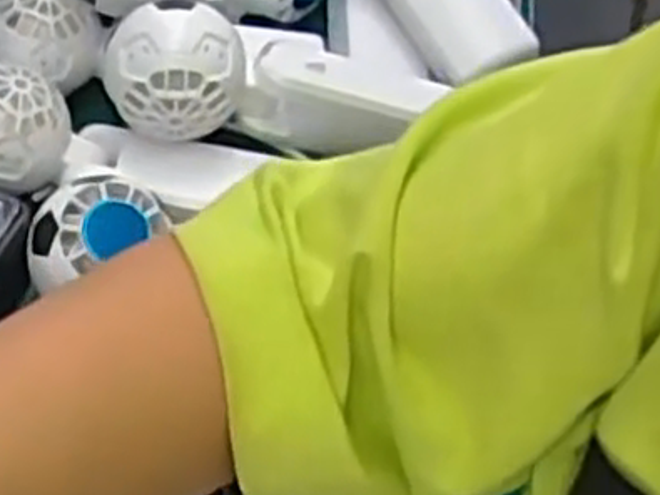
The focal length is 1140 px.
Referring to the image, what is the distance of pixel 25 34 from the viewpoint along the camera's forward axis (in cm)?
51.8

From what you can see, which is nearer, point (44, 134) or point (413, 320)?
point (413, 320)

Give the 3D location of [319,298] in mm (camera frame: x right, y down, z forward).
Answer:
(-4, 15, 347)

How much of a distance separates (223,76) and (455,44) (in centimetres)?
12.2

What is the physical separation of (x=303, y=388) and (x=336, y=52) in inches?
9.09

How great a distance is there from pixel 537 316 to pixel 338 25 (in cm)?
27.8

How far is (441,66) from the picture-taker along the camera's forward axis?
55.2cm

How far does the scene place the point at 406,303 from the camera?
1.096 feet

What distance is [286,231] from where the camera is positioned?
365 mm

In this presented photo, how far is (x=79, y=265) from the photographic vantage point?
448 mm

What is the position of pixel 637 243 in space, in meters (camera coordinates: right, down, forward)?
(0.071, -0.002, 0.298)

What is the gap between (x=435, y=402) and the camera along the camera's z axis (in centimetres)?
34.7

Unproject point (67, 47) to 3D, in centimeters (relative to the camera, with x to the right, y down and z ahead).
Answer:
(-12.4, -9.5, 52.9)

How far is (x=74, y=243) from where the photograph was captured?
0.451 m

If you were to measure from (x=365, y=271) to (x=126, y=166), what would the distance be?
0.206 meters

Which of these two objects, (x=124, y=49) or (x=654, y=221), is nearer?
(x=654, y=221)

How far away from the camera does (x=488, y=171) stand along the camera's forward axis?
0.331 meters

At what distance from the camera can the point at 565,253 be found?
31.0cm

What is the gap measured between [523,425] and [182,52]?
0.726 feet

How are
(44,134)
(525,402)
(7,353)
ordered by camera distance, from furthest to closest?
(44,134)
(525,402)
(7,353)

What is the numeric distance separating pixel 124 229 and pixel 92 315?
145mm

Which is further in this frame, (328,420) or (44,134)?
(44,134)

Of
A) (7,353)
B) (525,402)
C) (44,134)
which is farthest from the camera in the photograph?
(44,134)
